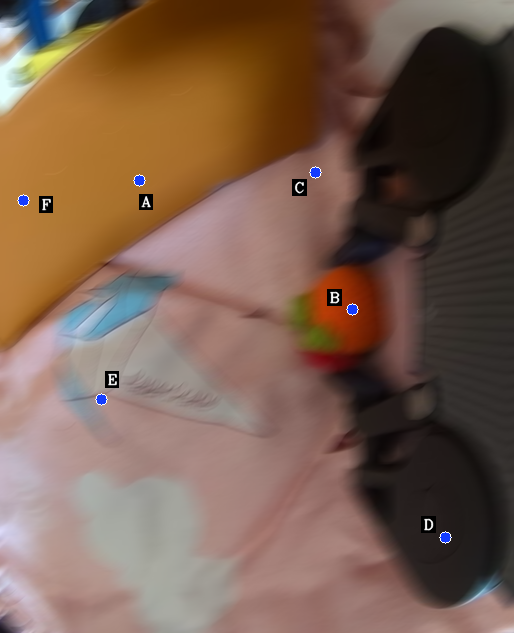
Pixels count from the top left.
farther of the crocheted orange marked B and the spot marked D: The crocheted orange marked B
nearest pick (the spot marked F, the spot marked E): The spot marked F
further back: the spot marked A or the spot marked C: The spot marked C
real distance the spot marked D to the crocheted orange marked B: 0.095 m
